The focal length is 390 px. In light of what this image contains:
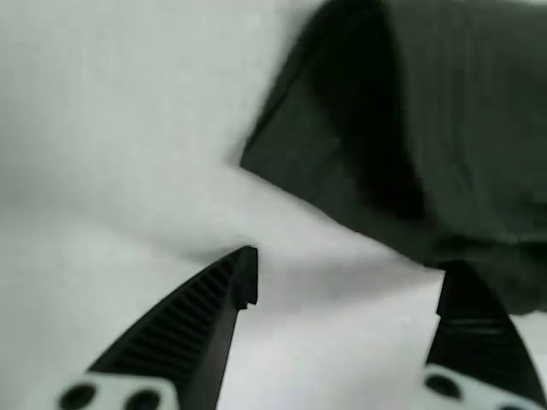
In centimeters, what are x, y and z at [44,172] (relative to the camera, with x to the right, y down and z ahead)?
(-6.2, -0.9, 10.5)

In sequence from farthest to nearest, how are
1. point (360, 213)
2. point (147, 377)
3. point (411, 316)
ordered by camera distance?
1. point (411, 316)
2. point (360, 213)
3. point (147, 377)

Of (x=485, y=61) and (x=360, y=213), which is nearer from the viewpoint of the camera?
(x=485, y=61)

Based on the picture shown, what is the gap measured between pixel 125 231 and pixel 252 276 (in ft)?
0.132

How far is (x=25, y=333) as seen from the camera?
0.136 m

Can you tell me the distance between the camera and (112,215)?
0.112 metres

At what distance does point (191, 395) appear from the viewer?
0.078 meters

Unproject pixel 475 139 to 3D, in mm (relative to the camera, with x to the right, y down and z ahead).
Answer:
(51, -17, 98)

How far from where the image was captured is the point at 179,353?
0.285 ft

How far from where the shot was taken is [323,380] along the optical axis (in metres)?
0.150

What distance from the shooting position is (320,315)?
0.132 meters

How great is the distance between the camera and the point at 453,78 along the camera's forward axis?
0.091m

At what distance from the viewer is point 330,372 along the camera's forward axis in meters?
0.147

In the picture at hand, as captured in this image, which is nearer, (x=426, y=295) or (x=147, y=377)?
(x=147, y=377)

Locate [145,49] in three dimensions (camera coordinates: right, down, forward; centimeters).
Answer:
(-2.9, -3.6, 8.9)

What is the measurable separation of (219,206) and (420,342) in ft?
0.289

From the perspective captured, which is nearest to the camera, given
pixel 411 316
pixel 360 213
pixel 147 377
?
pixel 147 377

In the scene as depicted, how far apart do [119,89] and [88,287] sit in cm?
6.7

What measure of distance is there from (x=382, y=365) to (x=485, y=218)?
0.230 feet

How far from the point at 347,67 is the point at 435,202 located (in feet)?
0.143

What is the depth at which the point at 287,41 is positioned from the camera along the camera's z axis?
89 millimetres

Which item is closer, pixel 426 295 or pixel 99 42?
pixel 99 42

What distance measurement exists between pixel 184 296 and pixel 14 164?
2.27 inches
